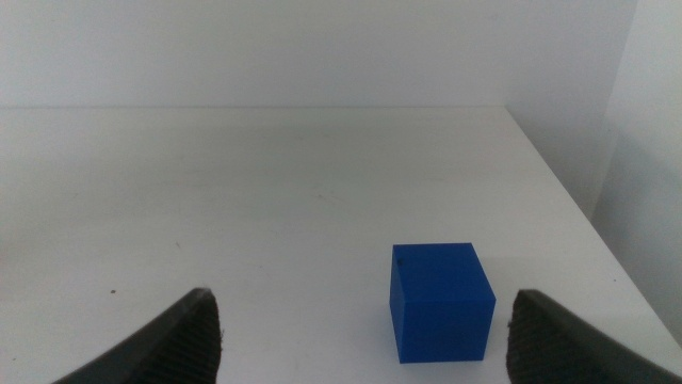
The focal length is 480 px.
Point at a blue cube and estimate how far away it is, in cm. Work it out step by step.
Location: (441, 291)
Opposite edges: (440, 244), (444, 360)
Span in pixels = sqrt((444 - 440)**2 + (360 - 244)**2) = 116 px
Real span ~ 6.7 cm
Distance = focal length * real span / span in pixels = 480 * 6.7 / 116 = 27.7 cm
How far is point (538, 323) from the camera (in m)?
0.102
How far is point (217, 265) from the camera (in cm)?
36.4
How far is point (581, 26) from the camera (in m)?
0.584
